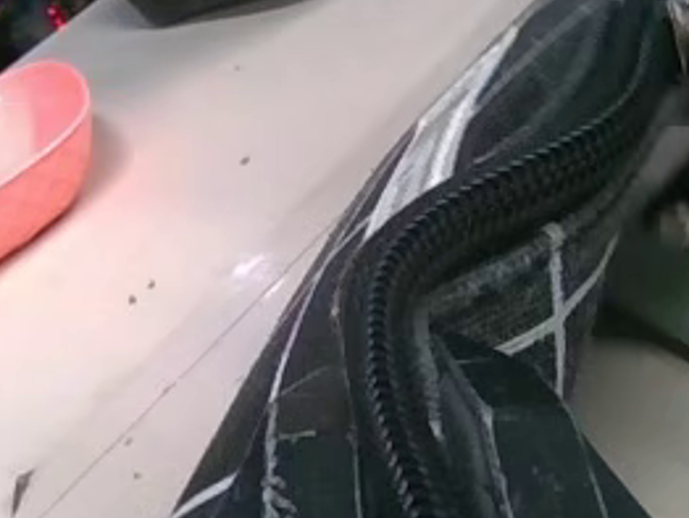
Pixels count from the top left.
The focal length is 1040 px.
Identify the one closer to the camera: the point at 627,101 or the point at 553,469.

The point at 553,469.

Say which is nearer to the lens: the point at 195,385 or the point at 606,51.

The point at 606,51.

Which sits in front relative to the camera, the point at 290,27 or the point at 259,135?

The point at 259,135.

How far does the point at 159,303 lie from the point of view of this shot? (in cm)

30.3 centimeters.

